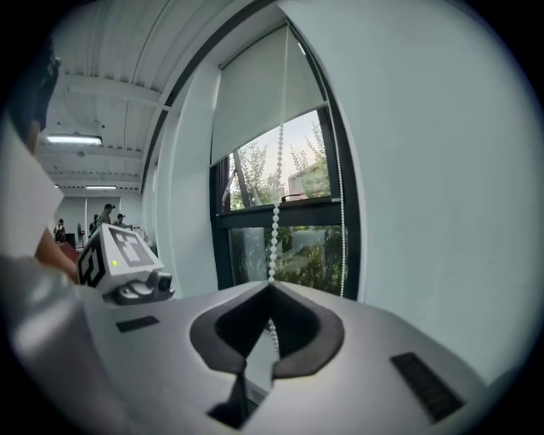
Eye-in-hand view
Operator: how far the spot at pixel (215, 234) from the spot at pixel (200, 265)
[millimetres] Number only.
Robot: 217
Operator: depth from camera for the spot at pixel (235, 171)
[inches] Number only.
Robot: 35.9
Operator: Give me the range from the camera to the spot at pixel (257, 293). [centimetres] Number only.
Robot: 8.7
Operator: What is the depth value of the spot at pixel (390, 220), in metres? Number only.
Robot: 0.110
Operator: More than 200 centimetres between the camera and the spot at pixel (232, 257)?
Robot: no
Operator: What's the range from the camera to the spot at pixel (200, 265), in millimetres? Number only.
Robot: 689
